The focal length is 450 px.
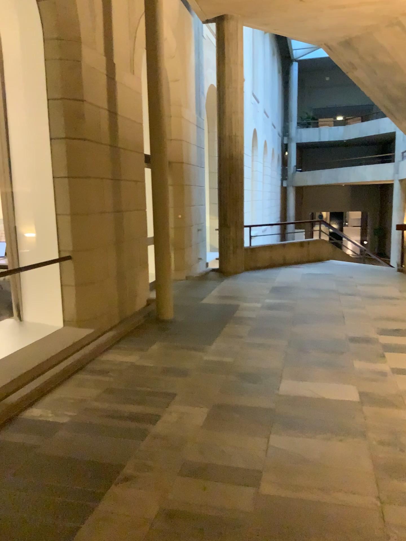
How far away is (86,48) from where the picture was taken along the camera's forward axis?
4.64 metres

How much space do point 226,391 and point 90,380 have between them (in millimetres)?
1143

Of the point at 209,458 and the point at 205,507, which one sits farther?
the point at 209,458

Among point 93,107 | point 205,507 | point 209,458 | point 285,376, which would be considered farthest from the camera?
point 93,107

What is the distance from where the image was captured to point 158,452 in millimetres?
2691

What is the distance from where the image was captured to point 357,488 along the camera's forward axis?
92.0 inches

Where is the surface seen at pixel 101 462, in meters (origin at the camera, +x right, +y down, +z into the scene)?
(-0.58, 1.14, 2.59)

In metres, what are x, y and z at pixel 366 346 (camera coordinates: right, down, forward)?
(1.61, 0.81, 4.43)

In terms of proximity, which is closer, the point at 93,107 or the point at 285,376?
the point at 285,376

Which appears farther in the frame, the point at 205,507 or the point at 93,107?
the point at 93,107

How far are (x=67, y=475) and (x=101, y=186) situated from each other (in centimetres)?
319

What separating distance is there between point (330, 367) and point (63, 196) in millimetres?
3175

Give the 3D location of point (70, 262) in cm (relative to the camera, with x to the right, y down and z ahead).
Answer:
(-145, -3, 493)

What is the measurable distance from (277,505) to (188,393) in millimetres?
1390

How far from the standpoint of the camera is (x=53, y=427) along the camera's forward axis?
3012 millimetres

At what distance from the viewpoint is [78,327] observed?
4980mm

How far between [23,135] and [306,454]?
3.97m

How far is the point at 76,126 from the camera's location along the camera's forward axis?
4742mm

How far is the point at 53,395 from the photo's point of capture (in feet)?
11.5

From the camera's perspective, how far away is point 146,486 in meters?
2.37

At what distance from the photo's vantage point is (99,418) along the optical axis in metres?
3.12

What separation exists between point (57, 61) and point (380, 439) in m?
4.46

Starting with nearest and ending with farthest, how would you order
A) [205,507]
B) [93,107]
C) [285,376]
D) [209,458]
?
[205,507] → [209,458] → [285,376] → [93,107]
